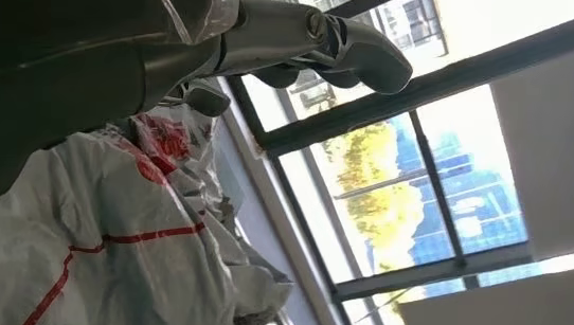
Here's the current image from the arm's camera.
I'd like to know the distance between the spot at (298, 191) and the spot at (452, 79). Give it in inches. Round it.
about 36 in
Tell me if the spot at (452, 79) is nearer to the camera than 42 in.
no
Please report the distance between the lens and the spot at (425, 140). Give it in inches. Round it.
about 91 in
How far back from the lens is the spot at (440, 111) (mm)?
about 2260 mm
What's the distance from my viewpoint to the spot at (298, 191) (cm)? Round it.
about 247 cm
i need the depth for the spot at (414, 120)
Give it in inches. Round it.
about 90 in
